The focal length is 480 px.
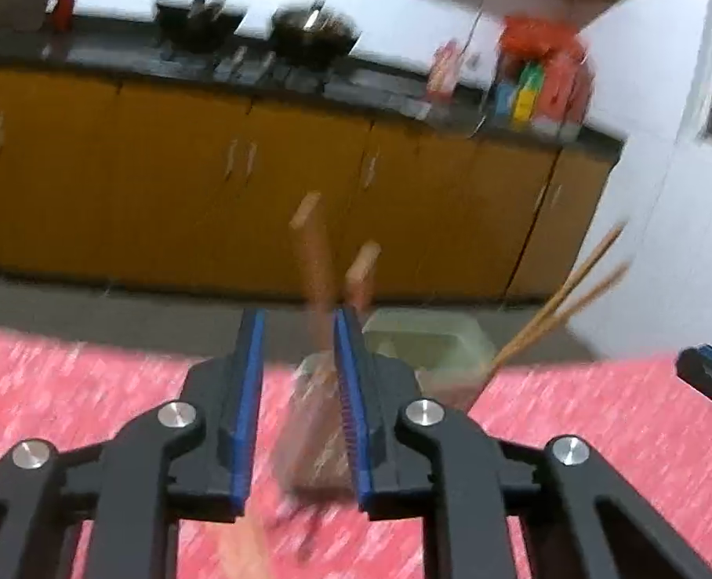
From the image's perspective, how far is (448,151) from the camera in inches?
60.26

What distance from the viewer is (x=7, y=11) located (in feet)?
3.876

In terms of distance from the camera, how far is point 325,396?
291mm

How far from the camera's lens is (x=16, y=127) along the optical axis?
1.040m

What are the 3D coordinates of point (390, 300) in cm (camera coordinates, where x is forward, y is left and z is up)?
(181.2, -13.1, -4.1)

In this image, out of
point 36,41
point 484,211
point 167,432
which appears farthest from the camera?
point 484,211

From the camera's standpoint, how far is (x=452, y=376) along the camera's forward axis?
0.318 meters

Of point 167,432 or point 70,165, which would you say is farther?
point 70,165

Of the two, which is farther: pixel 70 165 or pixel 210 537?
pixel 70 165

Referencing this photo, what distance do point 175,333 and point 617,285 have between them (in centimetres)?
172.2

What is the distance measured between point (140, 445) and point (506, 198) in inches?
70.52

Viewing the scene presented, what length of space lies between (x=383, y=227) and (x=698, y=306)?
1.247m

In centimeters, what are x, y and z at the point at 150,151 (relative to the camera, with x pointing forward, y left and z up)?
(122.1, 57.3, 37.7)

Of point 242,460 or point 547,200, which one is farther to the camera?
point 547,200

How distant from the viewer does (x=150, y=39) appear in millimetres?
1423

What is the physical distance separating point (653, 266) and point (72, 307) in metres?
2.108

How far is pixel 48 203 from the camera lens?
1.198 metres

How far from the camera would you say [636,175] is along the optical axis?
1738 millimetres

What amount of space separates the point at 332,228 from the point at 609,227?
1231 millimetres

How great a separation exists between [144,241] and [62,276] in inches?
12.73

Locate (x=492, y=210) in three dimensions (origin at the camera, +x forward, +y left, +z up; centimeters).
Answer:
(172.7, -50.8, 27.8)

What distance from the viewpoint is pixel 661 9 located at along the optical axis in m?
1.474

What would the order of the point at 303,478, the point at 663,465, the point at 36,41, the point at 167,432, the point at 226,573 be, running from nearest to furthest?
the point at 167,432
the point at 226,573
the point at 303,478
the point at 663,465
the point at 36,41
